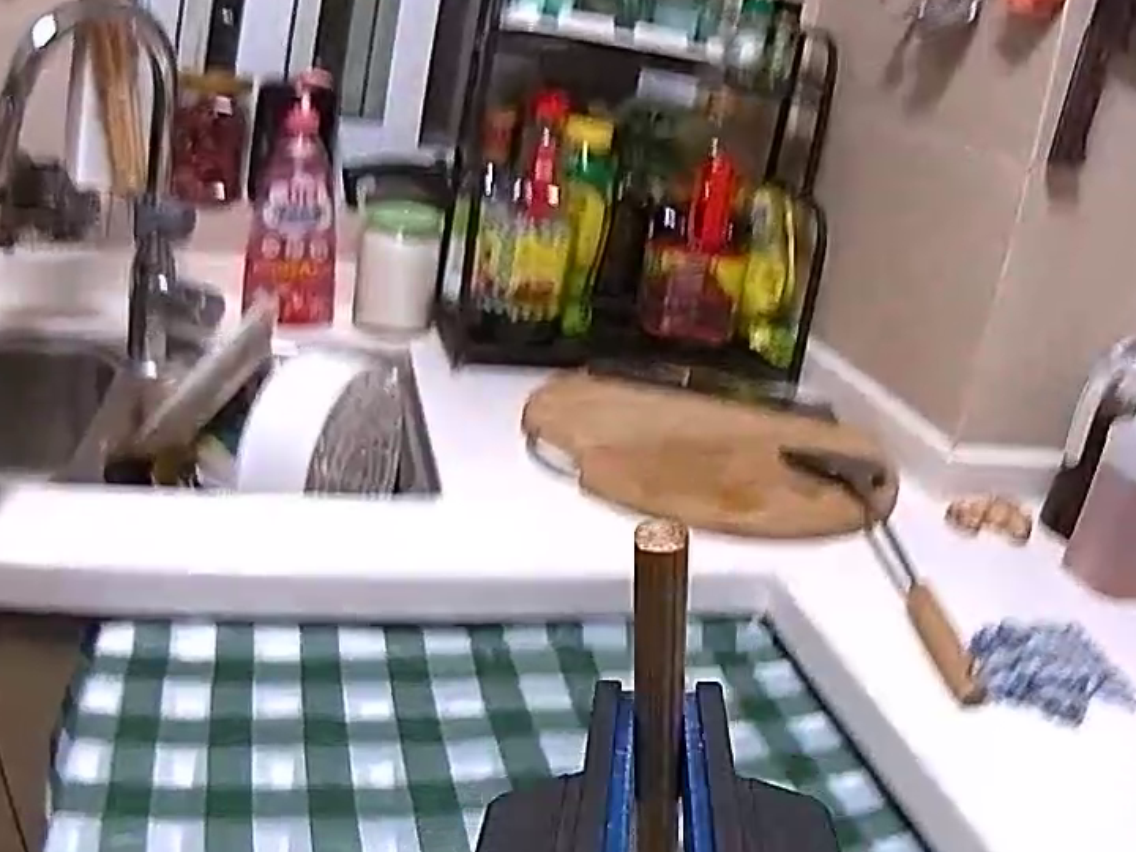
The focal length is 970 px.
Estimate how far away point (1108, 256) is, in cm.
84.0
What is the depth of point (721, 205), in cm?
103.6
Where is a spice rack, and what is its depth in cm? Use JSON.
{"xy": [505, 33], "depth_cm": 93.0}
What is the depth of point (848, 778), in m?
0.59
